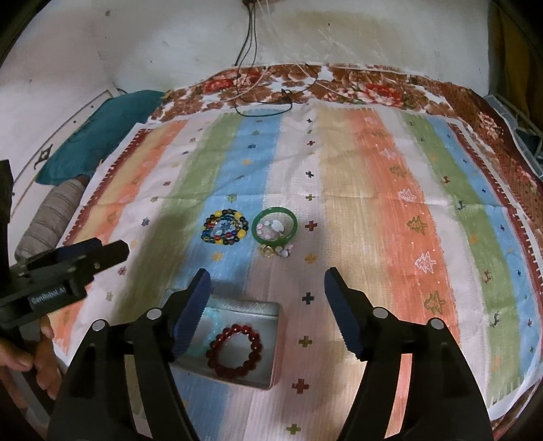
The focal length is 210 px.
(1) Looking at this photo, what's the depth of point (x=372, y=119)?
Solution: approximately 0.508 m
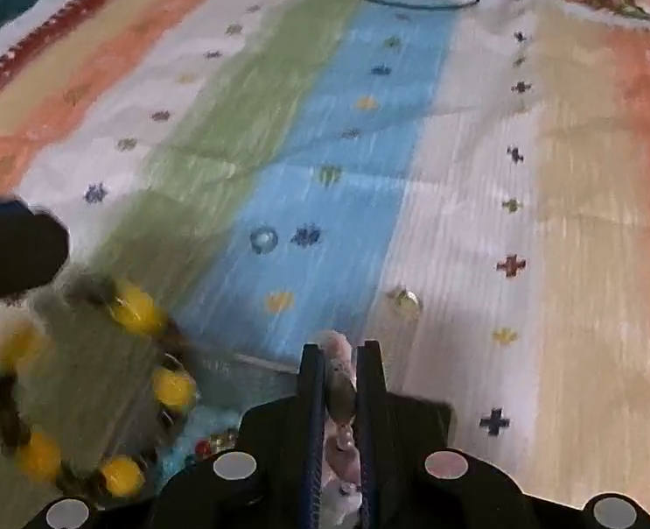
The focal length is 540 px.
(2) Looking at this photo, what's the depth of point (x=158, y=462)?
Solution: approximately 0.260 m
